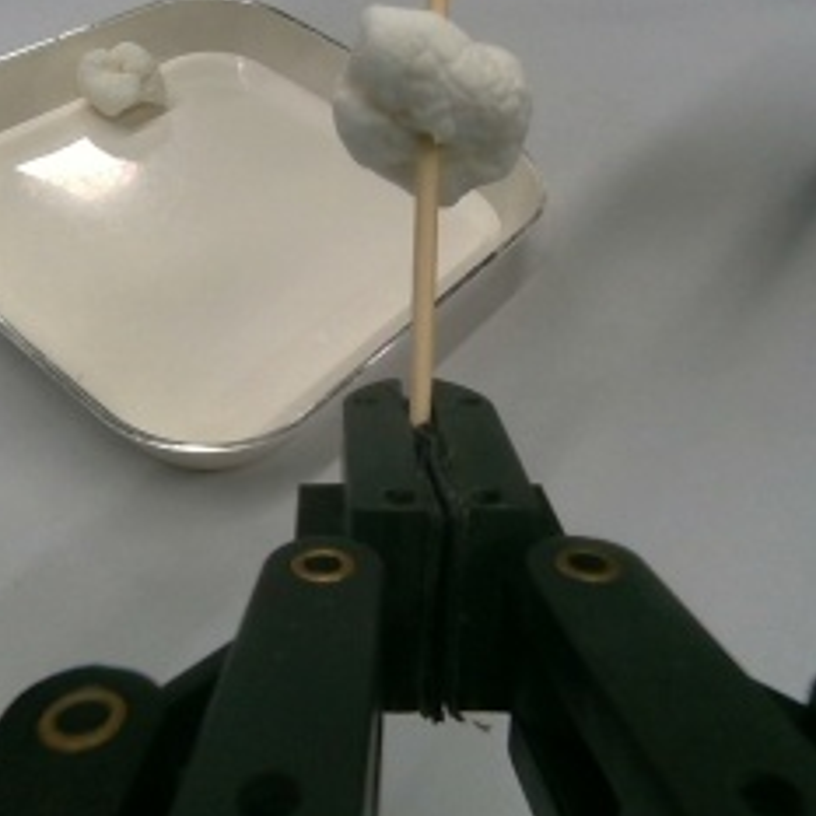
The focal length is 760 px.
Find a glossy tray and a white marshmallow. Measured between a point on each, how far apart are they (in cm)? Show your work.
Glossy tray: pixel (176, 243), depth ≈ 20.9 cm
White marshmallow: pixel (432, 85), depth ≈ 9.9 cm
Gap across the image ≈ 5.6 cm
Depth gap = 20.9 - 9.9 = 11.0 cm
Total distance = √(gap across the image² + depth gap²) = √(5.6² + 11.0²) = 12.3 cm
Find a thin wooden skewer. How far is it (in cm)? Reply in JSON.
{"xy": [429, 215], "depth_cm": 11.4}
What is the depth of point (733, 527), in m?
0.178
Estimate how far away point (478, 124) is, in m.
0.106
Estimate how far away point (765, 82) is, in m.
0.314
